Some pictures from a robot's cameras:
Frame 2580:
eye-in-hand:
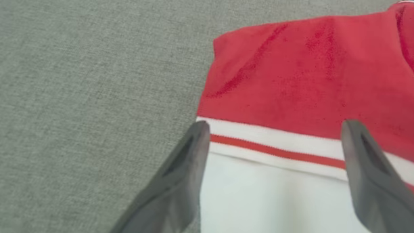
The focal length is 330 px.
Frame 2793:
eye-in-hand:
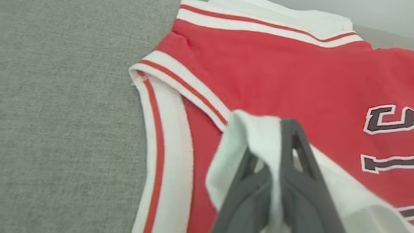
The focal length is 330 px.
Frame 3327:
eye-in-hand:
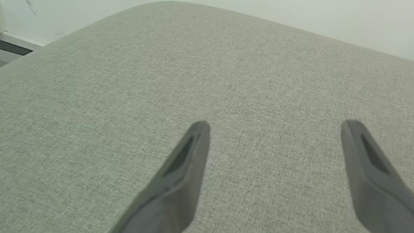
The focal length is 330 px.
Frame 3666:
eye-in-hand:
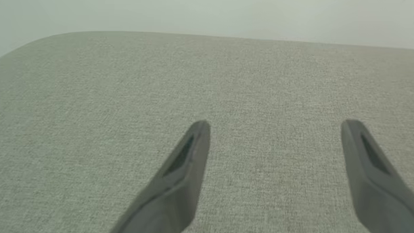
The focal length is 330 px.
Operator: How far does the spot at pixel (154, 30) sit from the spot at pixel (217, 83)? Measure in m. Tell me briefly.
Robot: Estimated: 0.366 meters.
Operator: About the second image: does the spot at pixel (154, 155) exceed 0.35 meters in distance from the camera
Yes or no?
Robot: no
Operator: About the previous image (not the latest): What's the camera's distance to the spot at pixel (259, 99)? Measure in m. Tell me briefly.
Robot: Maybe 0.287 meters.
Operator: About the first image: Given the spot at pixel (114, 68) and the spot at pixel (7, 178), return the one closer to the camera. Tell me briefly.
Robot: The spot at pixel (7, 178) is the nearer one.
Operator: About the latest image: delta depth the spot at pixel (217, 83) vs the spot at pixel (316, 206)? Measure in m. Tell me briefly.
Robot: Around 0.133 meters, I think.
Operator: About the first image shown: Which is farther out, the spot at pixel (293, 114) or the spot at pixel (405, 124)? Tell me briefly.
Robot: The farther one is the spot at pixel (293, 114).
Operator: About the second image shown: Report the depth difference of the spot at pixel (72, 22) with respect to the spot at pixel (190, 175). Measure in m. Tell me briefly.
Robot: My estimate is 0.075 meters.
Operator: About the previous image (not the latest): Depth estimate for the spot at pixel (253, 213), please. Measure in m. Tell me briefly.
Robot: Close to 0.198 meters.
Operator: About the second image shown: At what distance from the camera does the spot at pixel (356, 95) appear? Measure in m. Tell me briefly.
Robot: Around 0.235 meters.
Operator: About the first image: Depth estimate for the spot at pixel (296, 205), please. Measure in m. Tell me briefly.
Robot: Close to 0.139 meters.
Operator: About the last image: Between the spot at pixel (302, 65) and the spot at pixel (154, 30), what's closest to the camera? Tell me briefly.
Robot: The spot at pixel (302, 65), it seems.
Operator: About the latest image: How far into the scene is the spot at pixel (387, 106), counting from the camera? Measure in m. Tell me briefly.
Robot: 0.279 meters.
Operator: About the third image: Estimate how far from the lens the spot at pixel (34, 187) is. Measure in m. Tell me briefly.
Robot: The spot at pixel (34, 187) sits about 0.220 meters away.
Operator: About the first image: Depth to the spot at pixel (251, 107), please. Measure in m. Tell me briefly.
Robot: 0.158 meters or so.
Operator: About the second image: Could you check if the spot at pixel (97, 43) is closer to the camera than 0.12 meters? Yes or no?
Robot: no
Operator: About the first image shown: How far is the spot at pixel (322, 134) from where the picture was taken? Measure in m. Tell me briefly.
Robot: The camera is 0.149 meters from the spot at pixel (322, 134).
